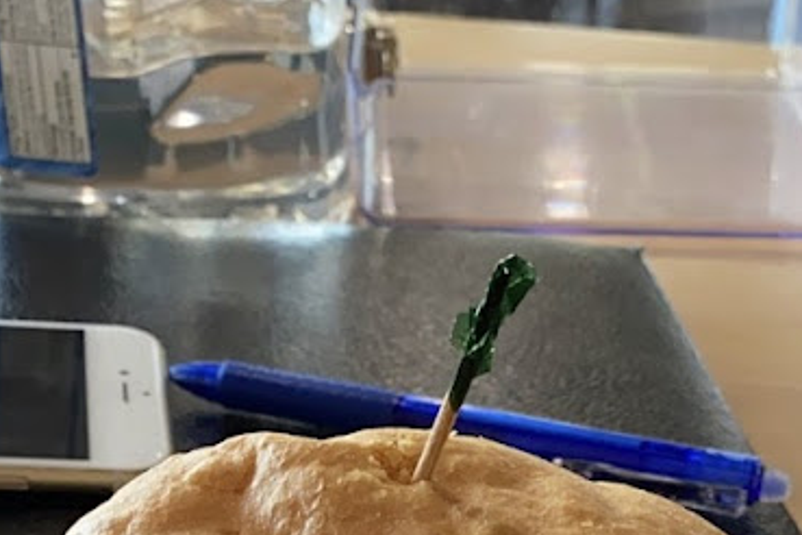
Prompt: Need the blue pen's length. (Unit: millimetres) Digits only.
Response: 137

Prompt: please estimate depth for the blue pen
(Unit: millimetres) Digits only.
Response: 595

